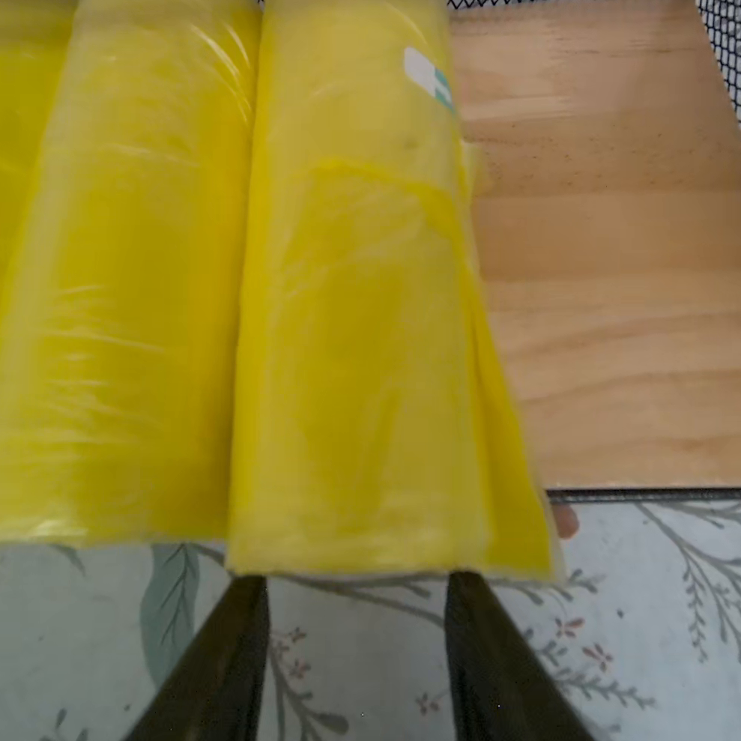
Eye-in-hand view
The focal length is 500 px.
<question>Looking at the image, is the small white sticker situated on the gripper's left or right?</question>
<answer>right</answer>
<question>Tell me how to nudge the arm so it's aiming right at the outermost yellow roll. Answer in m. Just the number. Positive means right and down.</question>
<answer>[-0.003, -0.055]</answer>
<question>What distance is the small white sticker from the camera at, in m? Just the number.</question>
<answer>0.105</answer>
